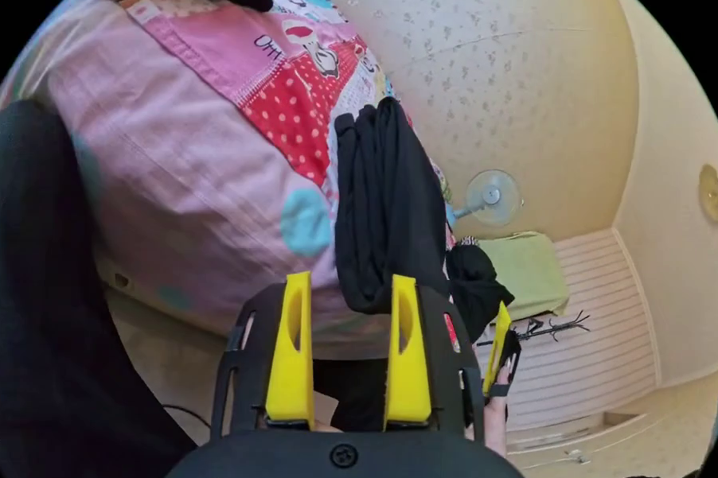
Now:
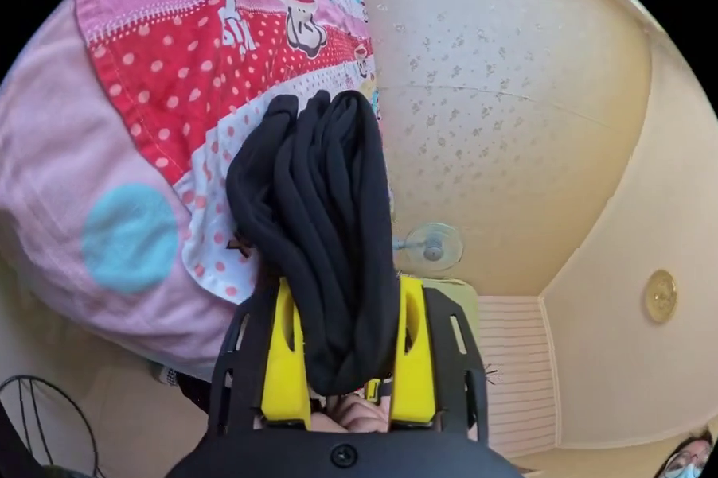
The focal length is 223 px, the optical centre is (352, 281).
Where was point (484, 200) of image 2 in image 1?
[526, 144]
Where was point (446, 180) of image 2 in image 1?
[483, 136]
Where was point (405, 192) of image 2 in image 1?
[450, 160]
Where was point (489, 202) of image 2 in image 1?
[532, 143]
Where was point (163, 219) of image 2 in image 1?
[320, 208]
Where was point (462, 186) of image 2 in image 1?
[501, 136]
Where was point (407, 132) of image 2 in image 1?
[430, 104]
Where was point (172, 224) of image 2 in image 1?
[325, 211]
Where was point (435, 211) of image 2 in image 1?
[484, 169]
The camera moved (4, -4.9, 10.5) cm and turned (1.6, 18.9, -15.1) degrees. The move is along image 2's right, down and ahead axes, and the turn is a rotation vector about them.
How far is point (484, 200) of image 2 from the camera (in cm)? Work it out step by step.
Match in image 1: (526, 144)
Lens distortion: too large to triangulate
Depth ~ 181.9 cm
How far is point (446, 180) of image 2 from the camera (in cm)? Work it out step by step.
Match in image 1: (483, 136)
Lens distortion: too large to triangulate
Depth ~ 175.4 cm
